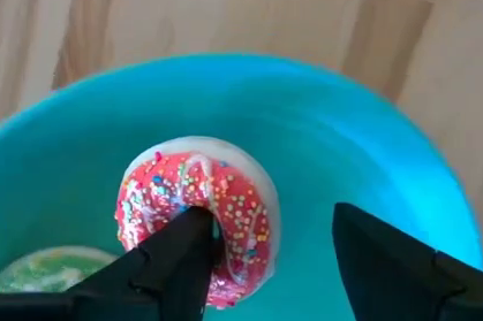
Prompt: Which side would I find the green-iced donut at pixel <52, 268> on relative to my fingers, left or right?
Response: Left!

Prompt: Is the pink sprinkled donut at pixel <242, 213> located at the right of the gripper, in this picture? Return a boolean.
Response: false

